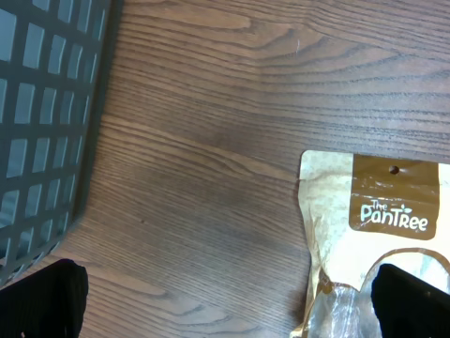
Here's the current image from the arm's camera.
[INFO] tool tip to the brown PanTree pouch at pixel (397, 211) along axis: 14 centimeters
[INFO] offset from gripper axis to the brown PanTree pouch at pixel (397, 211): right: 14 centimeters, down: 7 centimeters
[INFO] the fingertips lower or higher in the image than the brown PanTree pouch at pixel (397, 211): lower
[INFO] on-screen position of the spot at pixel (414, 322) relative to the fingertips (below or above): below
